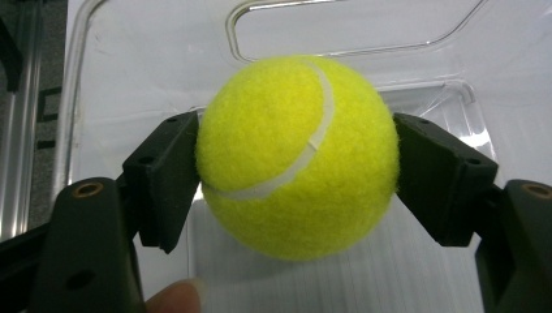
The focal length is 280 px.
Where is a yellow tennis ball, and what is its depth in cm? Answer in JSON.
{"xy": [296, 157], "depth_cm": 7.8}
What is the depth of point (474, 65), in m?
0.147
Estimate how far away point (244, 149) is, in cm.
8.3
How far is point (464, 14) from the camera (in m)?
0.156
